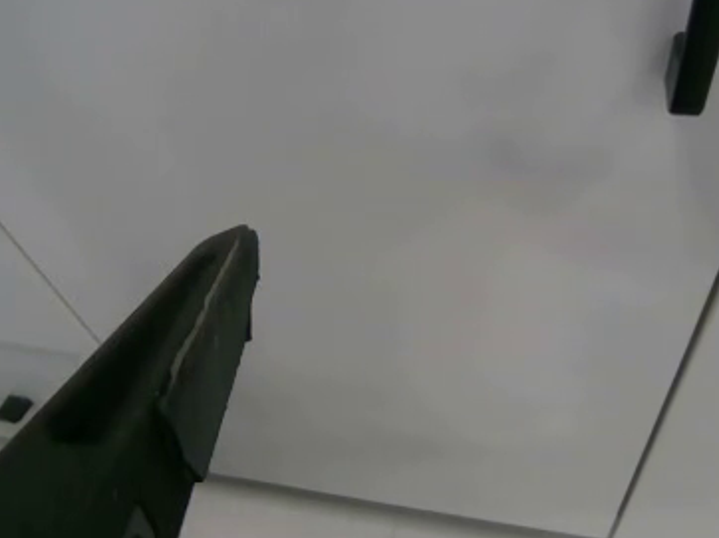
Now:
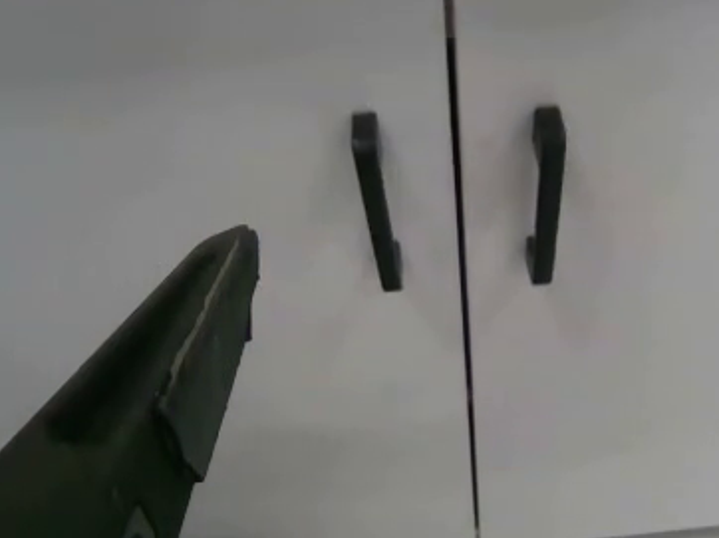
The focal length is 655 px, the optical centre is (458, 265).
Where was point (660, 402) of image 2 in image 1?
out of view
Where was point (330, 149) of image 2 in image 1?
out of view
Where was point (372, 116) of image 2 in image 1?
out of view
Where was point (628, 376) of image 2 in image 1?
out of view
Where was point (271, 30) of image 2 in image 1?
out of view
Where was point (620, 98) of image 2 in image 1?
out of view
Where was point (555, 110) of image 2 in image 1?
out of view
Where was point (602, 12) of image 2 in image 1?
out of view
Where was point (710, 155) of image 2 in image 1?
out of view
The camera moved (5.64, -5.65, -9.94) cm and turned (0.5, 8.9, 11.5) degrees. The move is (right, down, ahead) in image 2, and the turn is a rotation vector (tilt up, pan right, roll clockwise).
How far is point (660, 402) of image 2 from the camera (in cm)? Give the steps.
Match in image 1: out of view, so can't triangulate
Depth ~ 43.8 cm
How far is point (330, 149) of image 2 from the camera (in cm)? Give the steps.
Match in image 1: out of view, so can't triangulate
Depth ~ 27.5 cm
